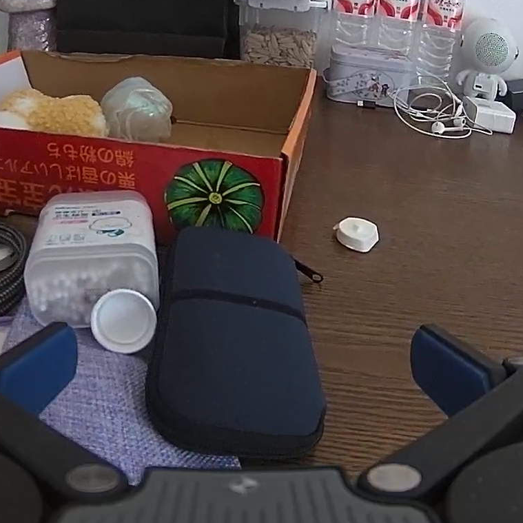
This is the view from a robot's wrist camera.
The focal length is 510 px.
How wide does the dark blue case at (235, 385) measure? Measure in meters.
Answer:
around 0.068m
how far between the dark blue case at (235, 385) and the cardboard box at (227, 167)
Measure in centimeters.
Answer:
around 13.0cm
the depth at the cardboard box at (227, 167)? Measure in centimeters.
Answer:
around 28.1cm
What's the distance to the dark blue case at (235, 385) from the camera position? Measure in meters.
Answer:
around 0.187m
